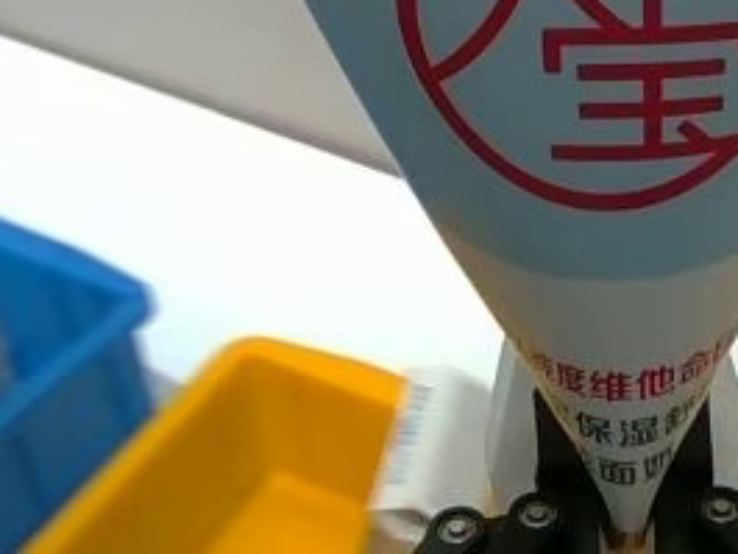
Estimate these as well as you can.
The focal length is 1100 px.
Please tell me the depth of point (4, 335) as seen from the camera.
approximately 20.4 in

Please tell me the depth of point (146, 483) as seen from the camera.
approximately 15.9 in

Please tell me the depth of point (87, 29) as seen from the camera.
approximately 28.3 in

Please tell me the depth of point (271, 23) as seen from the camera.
approximately 24.3 in

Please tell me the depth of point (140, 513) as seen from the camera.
approximately 16.0 in

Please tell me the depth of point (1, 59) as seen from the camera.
approximately 29.5 in

